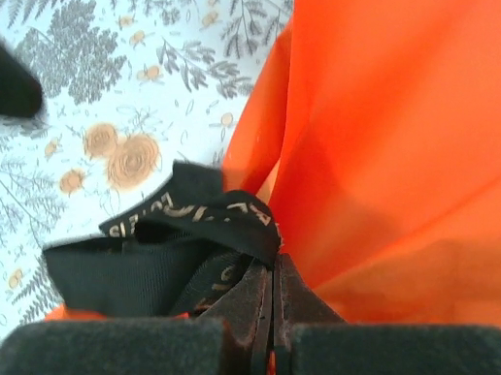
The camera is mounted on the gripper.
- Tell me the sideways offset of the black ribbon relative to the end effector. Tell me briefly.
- Best guess: 3.3 centimetres left.
